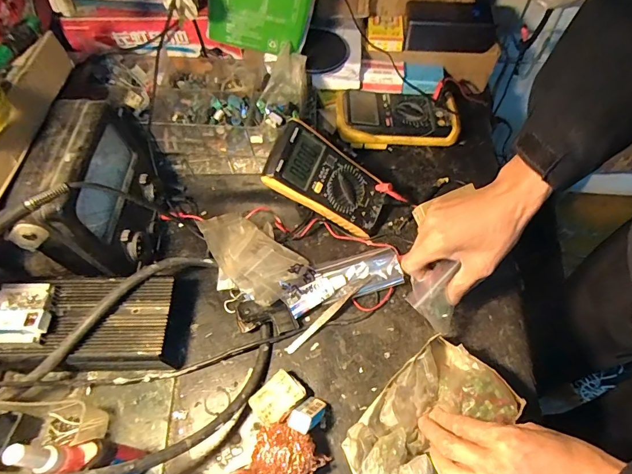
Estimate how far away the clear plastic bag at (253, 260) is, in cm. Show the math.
Endpoints: (202, 220), (290, 285)
Real size: about 14.0 cm
Size in the image = sqrt((290 - 202)^2 + (285 - 220)^2) = 109 px
Focal length: about 400 px
Depth = focal length * real size / size in the image = 400 * 14.0 / 109 = 51.4 cm
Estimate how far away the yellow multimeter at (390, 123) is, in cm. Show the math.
Endpoints: (335, 119), (460, 120)
Real size: about 19.9 cm
Size in the image = sqrt((460 - 335)^2 + (120 - 119)^2) = 125 px
Depth = focal length * real size / size in the image = 400 * 19.9 / 125 = 63.7 cm
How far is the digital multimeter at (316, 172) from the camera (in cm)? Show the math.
Endpoints: (272, 147), (382, 210)
Real size: about 16.6 cm
Size in the image = sqrt((382 - 272)^2 + (210 - 147)^2) = 127 px
Depth = focal length * real size / size in the image = 400 * 16.6 / 127 = 52.3 cm
